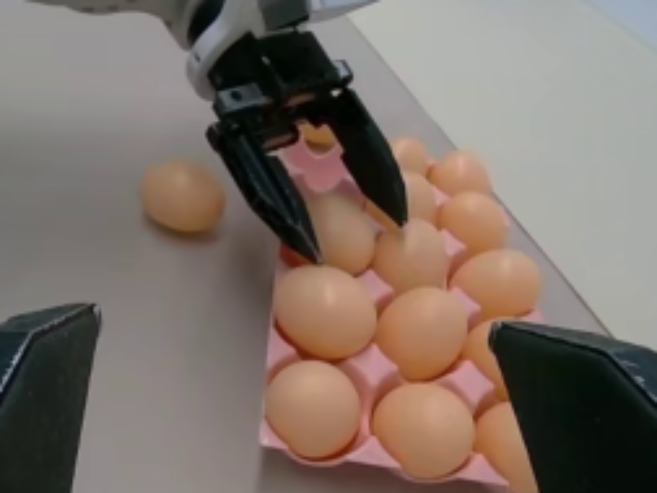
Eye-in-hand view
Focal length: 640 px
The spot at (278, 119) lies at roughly 0.316 m from the camera.
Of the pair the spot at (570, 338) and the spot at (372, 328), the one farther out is the spot at (372, 328).
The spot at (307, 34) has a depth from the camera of 0.317 m.
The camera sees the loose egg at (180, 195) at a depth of 0.339 m.
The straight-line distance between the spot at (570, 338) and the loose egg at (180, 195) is 0.278 m.
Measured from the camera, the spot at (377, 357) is 0.284 m away.
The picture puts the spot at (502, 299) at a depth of 0.332 m.
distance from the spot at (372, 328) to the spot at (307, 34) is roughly 0.145 m
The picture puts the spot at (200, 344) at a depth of 0.306 m.
